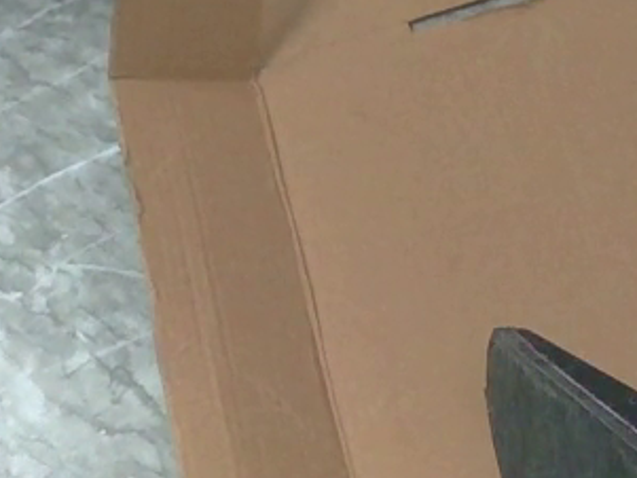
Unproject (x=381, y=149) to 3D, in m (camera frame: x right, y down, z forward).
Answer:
(0.022, -0.033, 0.336)

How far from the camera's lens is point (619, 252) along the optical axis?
0.312m

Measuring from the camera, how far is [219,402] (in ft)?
0.957

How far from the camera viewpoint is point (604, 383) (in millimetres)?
118

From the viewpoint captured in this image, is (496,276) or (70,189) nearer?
(496,276)

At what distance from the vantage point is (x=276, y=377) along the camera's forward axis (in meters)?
0.310

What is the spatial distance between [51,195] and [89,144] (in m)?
0.025

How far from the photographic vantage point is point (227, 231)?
319 mm

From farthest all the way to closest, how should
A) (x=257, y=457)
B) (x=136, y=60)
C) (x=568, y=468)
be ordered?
(x=136, y=60) > (x=257, y=457) > (x=568, y=468)

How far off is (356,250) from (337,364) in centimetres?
4.1

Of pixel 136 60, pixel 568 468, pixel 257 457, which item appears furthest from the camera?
pixel 136 60

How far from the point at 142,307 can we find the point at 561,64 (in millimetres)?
175

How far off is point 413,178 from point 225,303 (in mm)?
82

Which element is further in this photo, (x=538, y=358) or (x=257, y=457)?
(x=257, y=457)

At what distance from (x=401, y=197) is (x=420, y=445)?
8.6 cm

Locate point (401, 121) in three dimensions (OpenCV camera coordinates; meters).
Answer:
(0.029, -0.043, 0.338)

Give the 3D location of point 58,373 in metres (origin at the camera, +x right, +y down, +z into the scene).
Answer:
(-0.096, 0.049, 0.331)

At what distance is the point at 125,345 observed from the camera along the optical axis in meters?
0.330

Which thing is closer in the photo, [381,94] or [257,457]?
[257,457]

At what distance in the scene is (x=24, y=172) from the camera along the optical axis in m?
0.359

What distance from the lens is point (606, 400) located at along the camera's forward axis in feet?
0.360

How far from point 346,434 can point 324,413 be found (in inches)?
0.39

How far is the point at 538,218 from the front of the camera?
32.0 cm
